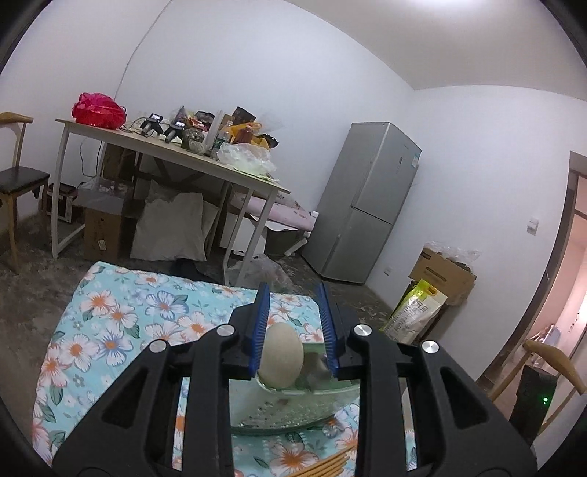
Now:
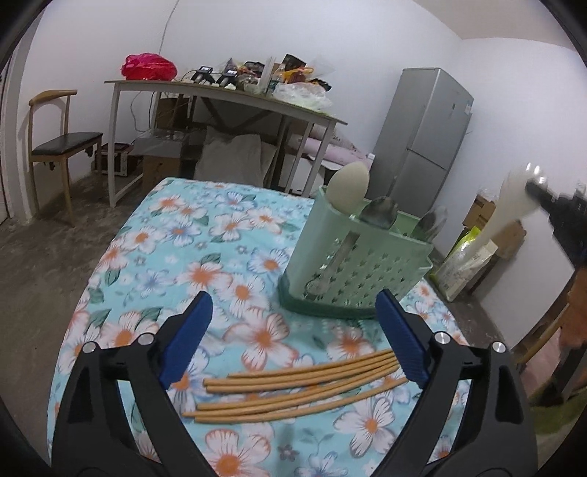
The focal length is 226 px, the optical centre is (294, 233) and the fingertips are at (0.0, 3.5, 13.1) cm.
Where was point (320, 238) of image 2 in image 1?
[250, 400]
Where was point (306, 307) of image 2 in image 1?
[245, 431]
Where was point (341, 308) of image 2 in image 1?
[279, 429]
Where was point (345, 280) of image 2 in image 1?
[280, 418]
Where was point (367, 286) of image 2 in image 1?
[304, 416]
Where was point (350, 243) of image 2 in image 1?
[281, 403]
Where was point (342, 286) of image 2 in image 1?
[278, 420]
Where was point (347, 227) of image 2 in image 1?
[276, 397]
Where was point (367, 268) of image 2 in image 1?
[302, 410]
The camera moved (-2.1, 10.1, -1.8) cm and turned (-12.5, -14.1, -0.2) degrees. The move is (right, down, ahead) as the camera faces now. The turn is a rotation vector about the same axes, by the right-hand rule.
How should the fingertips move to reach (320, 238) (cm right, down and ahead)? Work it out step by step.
Match in image 1: (250, 400)
Lens distortion: too large to triangulate
Estimated depth ~ 21.4 cm
Right of the camera = (x - centre x) * depth / focal length = (320 - 294) * 21.4 / 226 = 2.5 cm
Down from the camera = (y - centre y) * depth / focal length = (238 - 233) * 21.4 / 226 = 0.5 cm
Offset = (right, down, depth) - fingertips = (2.5, 0.5, 21.4) - (0.0, 3.5, 13.1) = (2.5, -3.0, 8.3) cm
Would the fingertips close on that exact spot? no
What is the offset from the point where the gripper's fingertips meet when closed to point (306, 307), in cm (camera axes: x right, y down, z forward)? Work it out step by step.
Match in image 1: (245, 431)
Lens distortion: too large to triangulate
Estimated depth ~ 25.8 cm
Right of the camera ~ 1.4 cm
Down from the camera ~ 8.8 cm
Offset = (right, down, depth) - fingertips = (1.4, 8.8, 25.8) - (0.0, 3.5, 13.1) = (1.4, 5.3, 12.7) cm
Would the fingertips close on that exact spot? no
